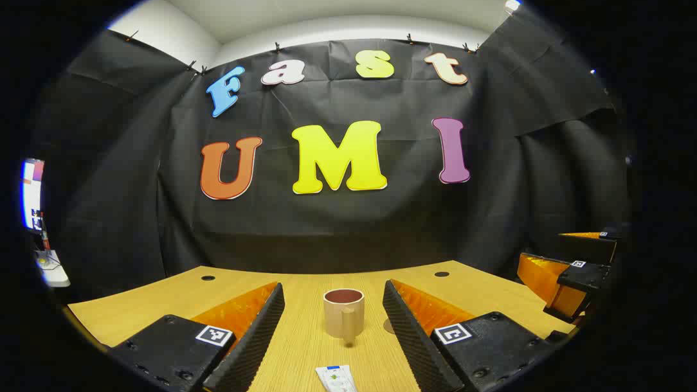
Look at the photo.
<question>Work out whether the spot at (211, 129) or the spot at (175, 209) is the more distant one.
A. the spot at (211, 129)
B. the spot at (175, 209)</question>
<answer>A. the spot at (211, 129)</answer>
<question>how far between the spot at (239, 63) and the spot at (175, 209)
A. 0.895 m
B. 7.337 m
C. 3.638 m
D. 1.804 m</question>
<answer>A. 0.895 m</answer>
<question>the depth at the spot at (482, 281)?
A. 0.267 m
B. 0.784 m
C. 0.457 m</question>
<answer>C. 0.457 m</answer>
